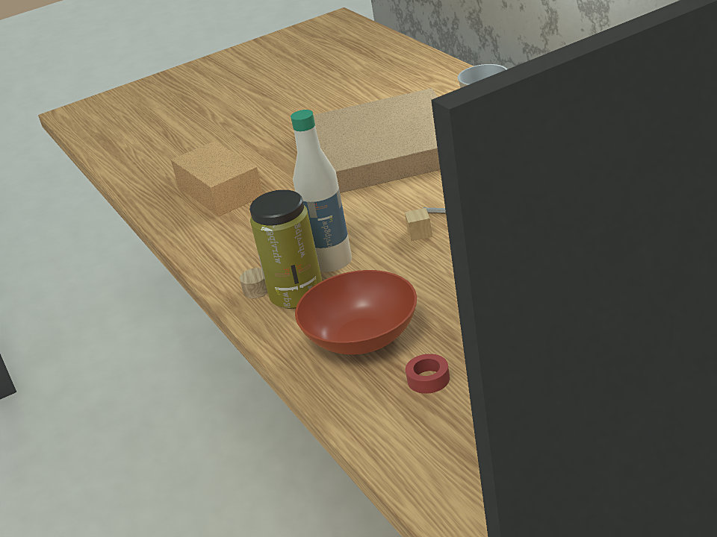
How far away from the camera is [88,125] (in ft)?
6.817

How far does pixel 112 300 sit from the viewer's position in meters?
3.008

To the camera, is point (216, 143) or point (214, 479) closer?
point (216, 143)

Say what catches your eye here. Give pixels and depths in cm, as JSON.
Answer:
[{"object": "bottle", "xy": [320, 195], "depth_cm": 143.9}, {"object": "cylinder", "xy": [253, 283], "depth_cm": 146.5}]

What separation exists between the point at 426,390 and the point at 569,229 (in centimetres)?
54.6

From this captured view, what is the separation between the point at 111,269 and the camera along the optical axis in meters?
3.153

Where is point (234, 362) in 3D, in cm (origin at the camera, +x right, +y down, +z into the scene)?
(-31.0, 23.7, 267.6)

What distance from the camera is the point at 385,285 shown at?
1398 millimetres

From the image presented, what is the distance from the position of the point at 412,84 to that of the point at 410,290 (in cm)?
74.2

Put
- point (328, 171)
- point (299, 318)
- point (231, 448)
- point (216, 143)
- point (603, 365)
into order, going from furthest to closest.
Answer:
point (231, 448)
point (216, 143)
point (328, 171)
point (299, 318)
point (603, 365)

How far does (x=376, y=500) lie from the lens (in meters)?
1.143

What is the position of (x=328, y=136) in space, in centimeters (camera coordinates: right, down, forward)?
(-4.9, -22.1, 177.9)

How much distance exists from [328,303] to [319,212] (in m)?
0.133

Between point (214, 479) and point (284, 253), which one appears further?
point (214, 479)

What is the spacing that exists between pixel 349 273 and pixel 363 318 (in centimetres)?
6.4

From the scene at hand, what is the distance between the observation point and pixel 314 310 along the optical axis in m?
1.386

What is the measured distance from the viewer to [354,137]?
176.0cm

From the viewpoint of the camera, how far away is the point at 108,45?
4.812 metres
